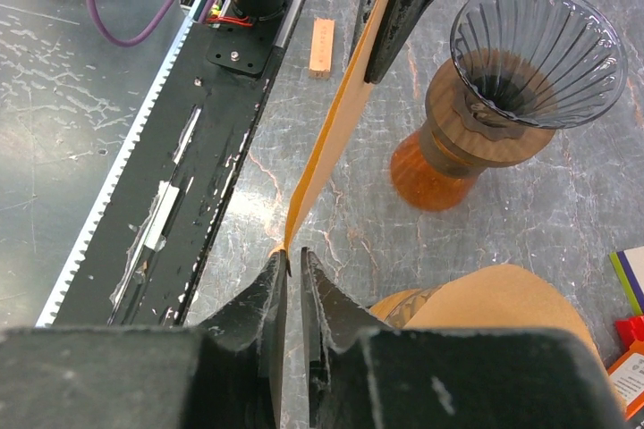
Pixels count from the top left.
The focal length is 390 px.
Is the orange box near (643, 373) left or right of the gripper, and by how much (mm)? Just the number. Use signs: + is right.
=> +291
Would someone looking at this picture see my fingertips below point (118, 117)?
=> yes
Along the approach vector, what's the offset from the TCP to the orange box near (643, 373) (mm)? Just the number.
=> 20
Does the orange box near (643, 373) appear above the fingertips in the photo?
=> no
